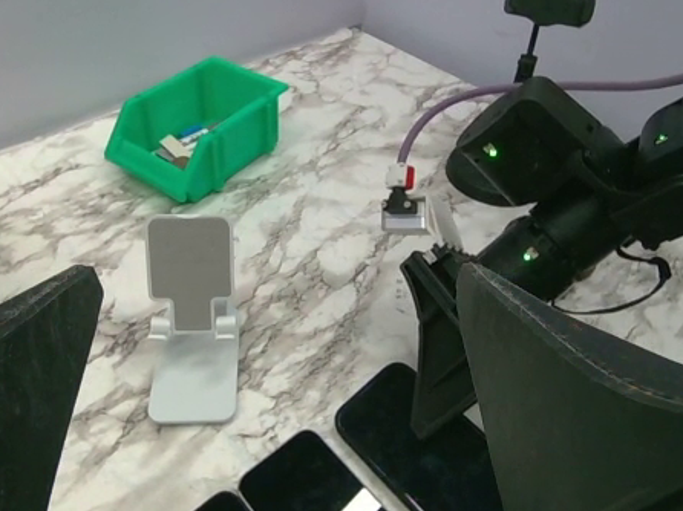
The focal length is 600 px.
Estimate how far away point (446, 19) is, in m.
0.898
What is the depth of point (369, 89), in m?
0.847
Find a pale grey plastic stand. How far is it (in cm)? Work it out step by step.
Location: (189, 248)
Edges: (192, 217), (194, 422)
Size in pixels = √((194 − 192)² + (422 − 217)²) = 205 px
Real size ≈ 15.5 cm
Depth = focal length × real size ÷ size in pixels = 600 × 15.5 ÷ 205 = 45.4 cm
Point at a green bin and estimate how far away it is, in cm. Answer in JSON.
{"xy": [216, 89], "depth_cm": 73.4}
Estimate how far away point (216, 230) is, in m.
0.446
